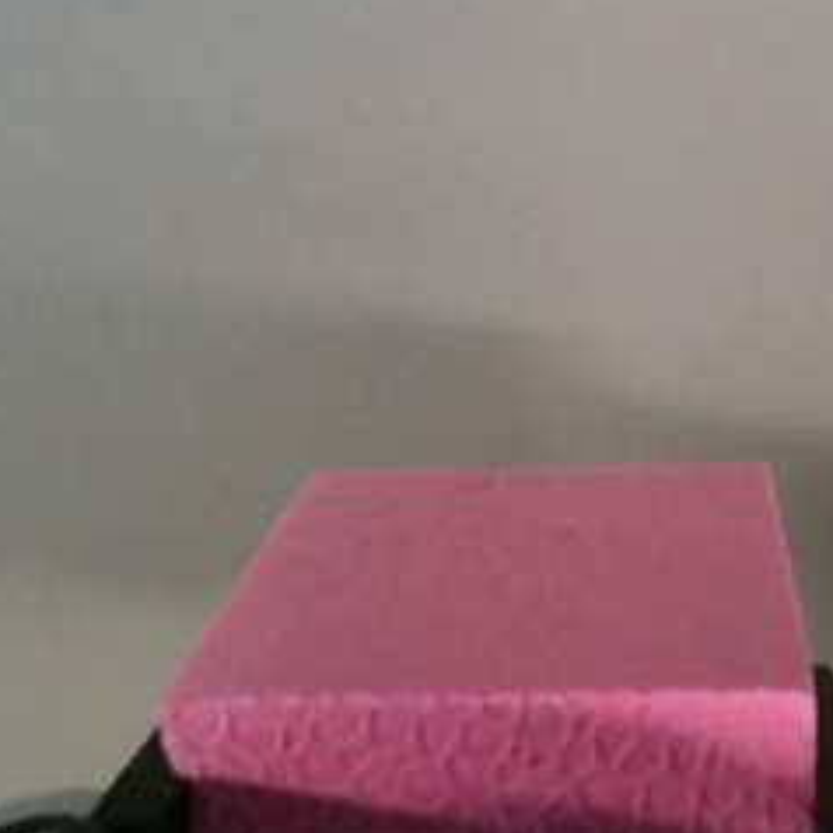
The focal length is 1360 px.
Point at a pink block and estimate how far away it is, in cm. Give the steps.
Location: (491, 719)
Opposite edges: (180, 771), (810, 771)
Size in pixels = 810 - 180 = 630 px
Real size: about 5.9 cm
Distance = focal length * real size / size in pixels = 1360 * 5.9 / 630 = 12.7 cm
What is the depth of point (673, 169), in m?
0.251
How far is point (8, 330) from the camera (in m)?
0.277
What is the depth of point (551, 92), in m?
0.251
